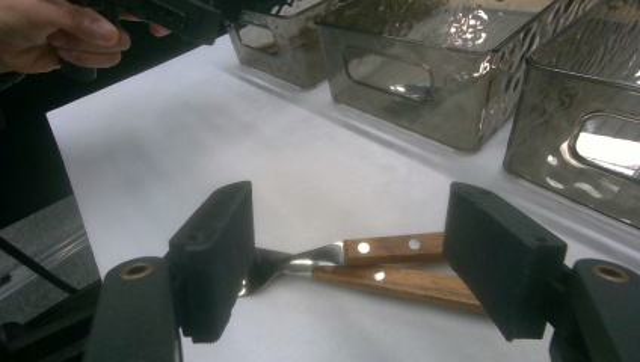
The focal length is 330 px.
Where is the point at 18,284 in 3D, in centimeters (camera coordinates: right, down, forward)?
(-101.9, 35.1, 110.6)

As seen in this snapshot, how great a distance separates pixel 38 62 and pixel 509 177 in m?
0.360

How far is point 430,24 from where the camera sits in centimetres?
38.5

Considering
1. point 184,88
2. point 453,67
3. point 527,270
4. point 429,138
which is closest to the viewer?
point 527,270

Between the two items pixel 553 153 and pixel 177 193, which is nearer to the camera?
pixel 553 153

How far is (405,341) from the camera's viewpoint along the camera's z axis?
157mm

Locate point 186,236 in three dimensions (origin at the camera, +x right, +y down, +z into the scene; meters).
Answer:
(-0.029, 0.012, 0.070)

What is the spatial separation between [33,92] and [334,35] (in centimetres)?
120.4

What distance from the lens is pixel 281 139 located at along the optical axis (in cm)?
29.6

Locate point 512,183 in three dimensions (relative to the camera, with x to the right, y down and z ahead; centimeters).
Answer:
(12.5, 0.2, 21.1)

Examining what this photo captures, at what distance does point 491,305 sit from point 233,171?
0.230m

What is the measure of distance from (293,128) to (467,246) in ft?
0.763

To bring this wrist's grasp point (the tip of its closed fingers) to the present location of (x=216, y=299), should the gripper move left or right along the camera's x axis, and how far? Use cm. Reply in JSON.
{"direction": "left", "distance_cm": 3.1}

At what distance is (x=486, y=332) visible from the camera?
0.501ft

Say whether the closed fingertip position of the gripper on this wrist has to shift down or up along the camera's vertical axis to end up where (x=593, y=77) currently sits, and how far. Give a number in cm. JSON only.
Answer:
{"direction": "up", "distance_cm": 5.3}

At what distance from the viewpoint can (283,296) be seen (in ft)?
0.610

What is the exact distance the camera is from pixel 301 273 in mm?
185

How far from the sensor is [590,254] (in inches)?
6.66

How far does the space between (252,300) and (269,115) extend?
196 mm

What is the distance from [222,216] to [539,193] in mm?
201

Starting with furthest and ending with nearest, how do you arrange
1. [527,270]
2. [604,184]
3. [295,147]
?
[295,147]
[604,184]
[527,270]

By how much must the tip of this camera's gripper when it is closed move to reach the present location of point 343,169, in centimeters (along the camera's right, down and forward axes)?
(0.9, -1.5, 13.9)

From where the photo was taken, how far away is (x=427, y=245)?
0.565 feet

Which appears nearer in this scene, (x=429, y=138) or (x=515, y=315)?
(x=515, y=315)

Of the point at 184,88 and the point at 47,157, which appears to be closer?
the point at 184,88

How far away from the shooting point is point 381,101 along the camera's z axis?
26.9 cm

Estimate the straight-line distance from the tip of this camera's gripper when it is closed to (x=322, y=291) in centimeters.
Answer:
9.1
